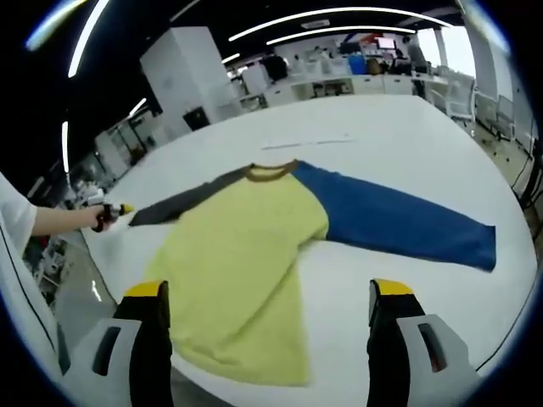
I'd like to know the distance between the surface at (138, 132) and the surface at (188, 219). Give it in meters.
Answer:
6.421 m
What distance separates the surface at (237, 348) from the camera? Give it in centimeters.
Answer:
15.9 cm
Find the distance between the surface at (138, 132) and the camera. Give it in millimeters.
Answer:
4581 mm
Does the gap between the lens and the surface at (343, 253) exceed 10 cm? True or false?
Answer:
True
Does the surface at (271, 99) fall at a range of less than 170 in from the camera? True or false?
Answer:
True
